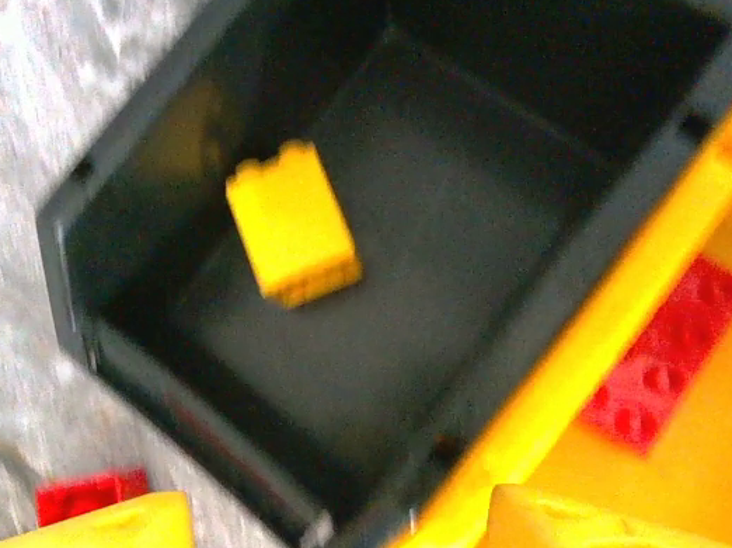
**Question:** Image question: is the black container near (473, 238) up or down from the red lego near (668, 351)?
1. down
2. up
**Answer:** 2

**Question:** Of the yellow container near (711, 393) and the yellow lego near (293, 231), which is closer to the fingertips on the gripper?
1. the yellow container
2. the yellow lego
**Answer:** 2

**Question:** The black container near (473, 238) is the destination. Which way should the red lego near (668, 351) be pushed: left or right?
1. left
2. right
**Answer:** 1

